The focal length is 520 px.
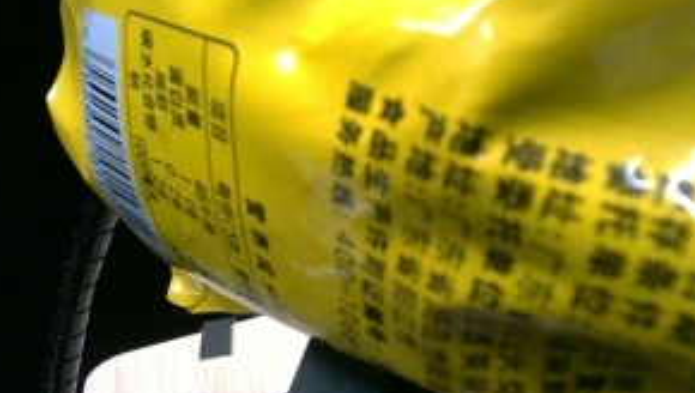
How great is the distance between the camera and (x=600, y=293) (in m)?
0.047

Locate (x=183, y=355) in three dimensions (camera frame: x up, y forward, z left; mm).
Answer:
(-110, 353, 113)

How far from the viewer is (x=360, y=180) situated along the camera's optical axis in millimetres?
55

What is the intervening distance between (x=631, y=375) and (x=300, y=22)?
0.162ft

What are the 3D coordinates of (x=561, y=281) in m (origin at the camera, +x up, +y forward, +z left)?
(-0.008, 0.049, -0.020)

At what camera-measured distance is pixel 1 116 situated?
1.690 feet

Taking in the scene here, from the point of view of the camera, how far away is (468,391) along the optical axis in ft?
0.194

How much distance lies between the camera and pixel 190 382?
0.324 m

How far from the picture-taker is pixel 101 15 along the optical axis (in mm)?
69

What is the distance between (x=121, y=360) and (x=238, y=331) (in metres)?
0.081

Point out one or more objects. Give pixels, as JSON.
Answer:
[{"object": "barcode", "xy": [116, 135]}]

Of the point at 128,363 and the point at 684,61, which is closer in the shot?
the point at 684,61

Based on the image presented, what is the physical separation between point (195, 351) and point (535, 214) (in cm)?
35.0

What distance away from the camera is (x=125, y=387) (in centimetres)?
32.7

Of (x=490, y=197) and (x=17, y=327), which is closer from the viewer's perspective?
(x=490, y=197)

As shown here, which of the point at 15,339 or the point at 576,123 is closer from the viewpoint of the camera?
the point at 576,123

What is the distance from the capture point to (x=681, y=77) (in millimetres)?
47

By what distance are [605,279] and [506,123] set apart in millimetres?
17
